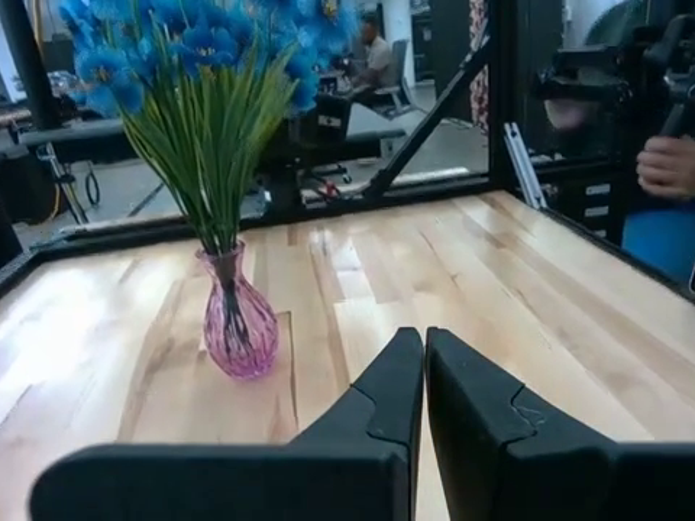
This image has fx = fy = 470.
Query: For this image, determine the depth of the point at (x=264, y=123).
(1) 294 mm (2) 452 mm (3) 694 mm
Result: 1
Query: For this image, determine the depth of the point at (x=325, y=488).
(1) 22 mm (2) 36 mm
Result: 2
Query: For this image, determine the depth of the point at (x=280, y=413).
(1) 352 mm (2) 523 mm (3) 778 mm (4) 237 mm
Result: 1
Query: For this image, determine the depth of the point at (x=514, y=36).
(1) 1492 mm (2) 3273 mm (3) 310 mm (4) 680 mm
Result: 4
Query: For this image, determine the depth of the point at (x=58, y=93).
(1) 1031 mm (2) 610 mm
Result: 1
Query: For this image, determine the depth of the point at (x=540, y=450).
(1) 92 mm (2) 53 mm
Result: 2
